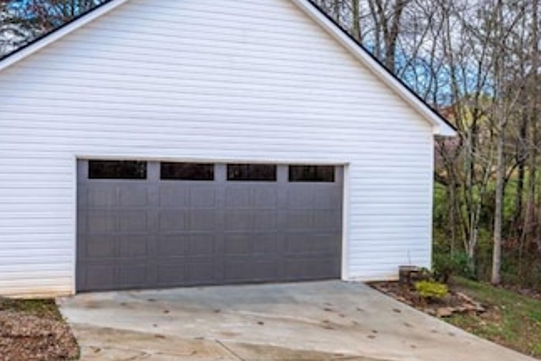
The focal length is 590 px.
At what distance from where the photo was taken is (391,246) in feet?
36.5

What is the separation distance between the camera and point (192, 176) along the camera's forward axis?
31.0 feet

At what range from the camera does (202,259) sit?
956 centimetres

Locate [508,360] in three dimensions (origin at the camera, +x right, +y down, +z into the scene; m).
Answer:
(2.72, 2.08, 7.29)

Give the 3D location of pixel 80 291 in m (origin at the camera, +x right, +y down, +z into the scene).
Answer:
(-2.87, 1.68, 8.63)

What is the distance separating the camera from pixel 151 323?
7259mm

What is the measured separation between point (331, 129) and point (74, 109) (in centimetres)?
443

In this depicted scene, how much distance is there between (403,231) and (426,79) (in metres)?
9.06

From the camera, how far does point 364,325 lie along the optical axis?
8.18 meters

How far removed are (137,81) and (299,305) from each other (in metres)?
4.20

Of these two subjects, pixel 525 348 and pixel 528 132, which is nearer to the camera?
pixel 525 348

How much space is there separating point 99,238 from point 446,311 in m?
5.42

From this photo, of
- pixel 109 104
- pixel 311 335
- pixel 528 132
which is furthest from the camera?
pixel 528 132

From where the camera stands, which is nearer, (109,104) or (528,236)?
(109,104)

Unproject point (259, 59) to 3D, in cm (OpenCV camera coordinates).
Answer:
(-21, -204, 988)

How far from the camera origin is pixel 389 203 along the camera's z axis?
11.1 meters

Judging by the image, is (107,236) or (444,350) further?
(107,236)

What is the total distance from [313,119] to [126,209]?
11.8 feet

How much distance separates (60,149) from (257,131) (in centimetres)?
325

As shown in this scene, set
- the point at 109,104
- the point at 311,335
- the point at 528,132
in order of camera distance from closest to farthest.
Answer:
the point at 311,335, the point at 109,104, the point at 528,132

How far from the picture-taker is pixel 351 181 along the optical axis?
10.6m

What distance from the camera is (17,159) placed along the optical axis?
8090 mm

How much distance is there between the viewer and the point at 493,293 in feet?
39.5
